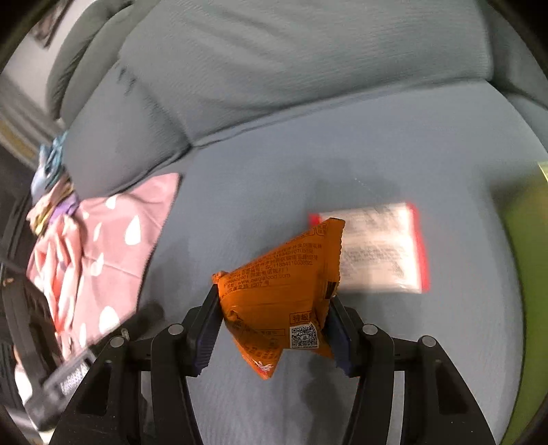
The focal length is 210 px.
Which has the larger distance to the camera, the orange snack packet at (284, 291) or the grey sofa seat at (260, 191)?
grey sofa seat
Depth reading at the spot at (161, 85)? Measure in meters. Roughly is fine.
0.28
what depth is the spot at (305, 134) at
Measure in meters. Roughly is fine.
0.28
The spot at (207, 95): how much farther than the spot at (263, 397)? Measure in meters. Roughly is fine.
0.15
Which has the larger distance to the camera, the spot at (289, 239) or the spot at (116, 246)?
spot at (116, 246)
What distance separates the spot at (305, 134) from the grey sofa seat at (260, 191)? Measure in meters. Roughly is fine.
0.11
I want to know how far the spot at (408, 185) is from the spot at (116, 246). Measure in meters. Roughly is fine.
0.55
